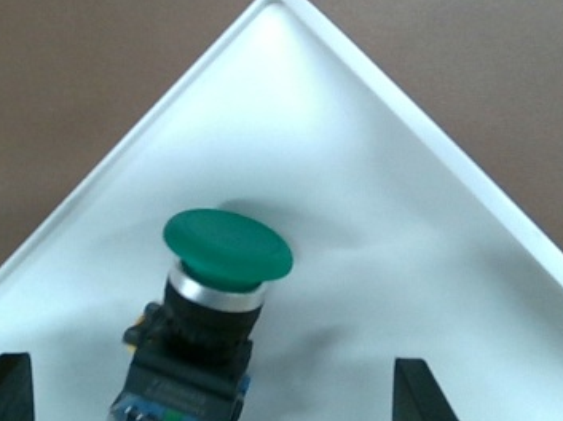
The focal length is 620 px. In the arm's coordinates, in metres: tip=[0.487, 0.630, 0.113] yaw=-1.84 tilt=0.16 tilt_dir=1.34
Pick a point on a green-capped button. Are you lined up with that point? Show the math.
Green-capped button: pixel (200, 356)
Spot straight below the gripper: (237, 330)
Offset right in the image ≈ -0.013 m
Offset up in the image ≈ -0.010 m
Image right, in the arm's axes = (cos(yaw), sin(yaw)) = (cos(-1.84), sin(-1.84)) = (-0.266, -0.964)
Image up, in the arm's axes = (-sin(yaw), cos(yaw)) = (0.964, -0.266)
Move = offset right × image right + offset up × image up = -0.013 × (-0.266, -0.964) + (-0.010) × (0.964, -0.266) = (-0.006, 0.015) m
Goal = tip + move = (0.487, 0.630) + (-0.006, 0.015) = (0.481, 0.645) m
Distance to move = √((-0.006)² + 0.015²) = 0.016 m
Lined up (within 0.02 m)? 0.016 < 0.02, so yes
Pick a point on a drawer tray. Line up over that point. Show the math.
Drawer tray: pixel (415, 227)
Spot straight below the gripper: (237, 330)
Offset right in the image ≈ 0.058 m
Offset up in the image ≈ 0.023 m
Image right, in the arm's axes = (cos(yaw), sin(yaw)) = (cos(-1.84), sin(-1.84)) = (-0.266, -0.964)
Image up, in the arm's axes = (-sin(yaw), cos(yaw)) = (0.964, -0.266)
Move = offset right × image right + offset up × image up = 0.058 × (-0.266, -0.964) + 0.023 × (0.964, -0.266) = (0.007, -0.062) m
Goal = tip + move = (0.487, 0.630) + (0.007, -0.062) = (0.494, 0.568) m
Distance to move = √(0.007² + (-0.062)²) = 0.062 m
Lined up before moving (within 0.02 m)? 0.062 ≥ 0.02, so no
